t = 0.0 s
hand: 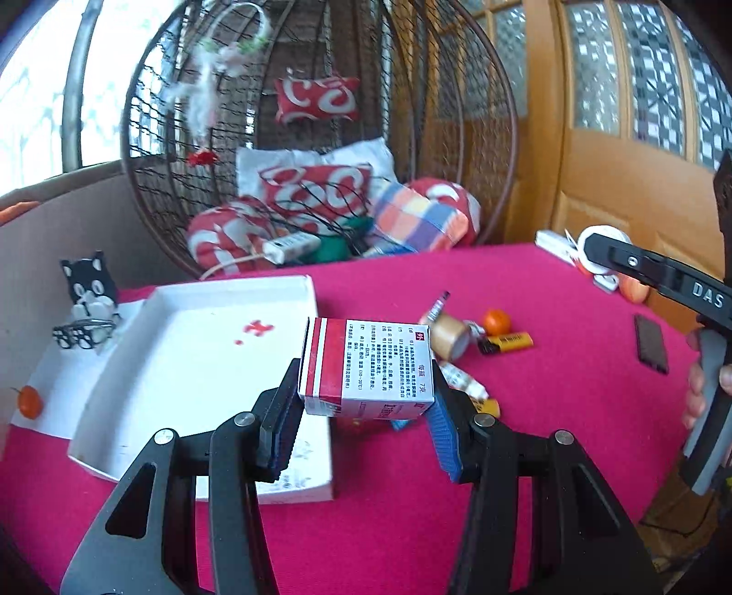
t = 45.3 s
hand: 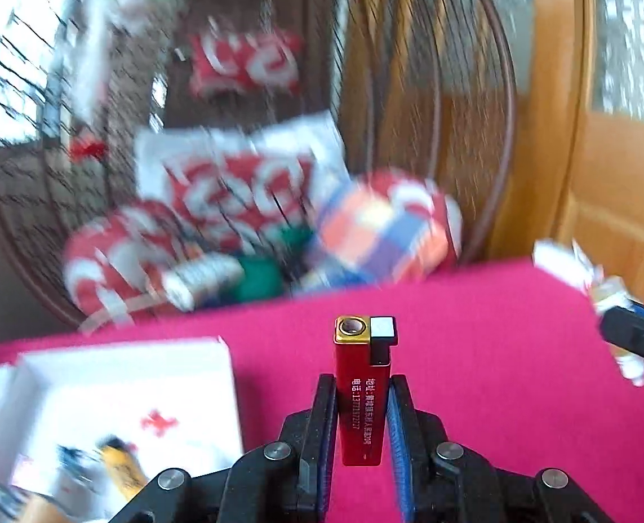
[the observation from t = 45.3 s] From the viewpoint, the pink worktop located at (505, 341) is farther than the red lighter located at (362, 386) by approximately 29.1 cm.
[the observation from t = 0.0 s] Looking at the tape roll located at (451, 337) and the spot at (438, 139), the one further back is the spot at (438, 139).
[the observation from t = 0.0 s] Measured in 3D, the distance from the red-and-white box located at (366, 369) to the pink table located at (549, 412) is 26.2 cm.
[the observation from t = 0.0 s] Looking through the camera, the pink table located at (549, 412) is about 23.7 cm away.
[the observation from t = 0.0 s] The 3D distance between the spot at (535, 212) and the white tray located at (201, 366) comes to 86.4 cm.
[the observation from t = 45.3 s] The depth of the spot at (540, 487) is 5.4 cm.
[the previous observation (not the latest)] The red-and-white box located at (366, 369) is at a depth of 9.9 cm.
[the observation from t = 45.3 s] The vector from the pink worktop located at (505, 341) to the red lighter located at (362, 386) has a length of 37.2 cm.
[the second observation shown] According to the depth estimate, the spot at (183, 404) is 29.5 cm from the camera.
